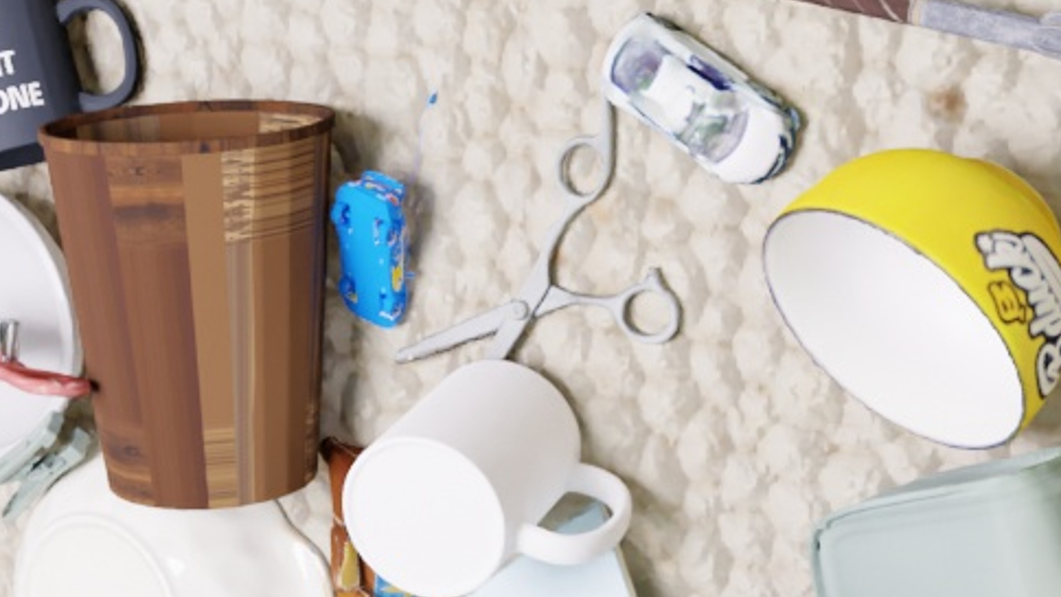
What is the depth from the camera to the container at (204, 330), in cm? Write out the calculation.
Opposite edges: (186, 100), (186, 511)
Real size parallel to the image plane ≈ 18.9 cm
Size in the image = 511 − 100 = 411 px
Focal length ≈ 2010 px
Distance = focal length × real size / size in the image = 2010 × 18.9 / 411 = 92.4 cm
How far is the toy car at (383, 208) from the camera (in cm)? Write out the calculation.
Opposite edges: (430, 88), (397, 326)
Real size parallel to the image plane ≈ 10.9 cm
Size in the image = √((430 − 397)² + (326 − 88)²) = 240 px
Distance = focal length × real size / size in the image = 2010 × 10.9 / 240 = 91.3 cm
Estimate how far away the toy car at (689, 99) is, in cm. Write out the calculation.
Opposite edges: (613, 41), (787, 165)
Real size parallel to the image plane ≈ 8.6 cm
Size in the image = √((787 − 613)² + (165 − 41)²) = 214 px
Distance = focal length × real size / size in the image = 2010 × 8.6 / 214 = 80.8 cm
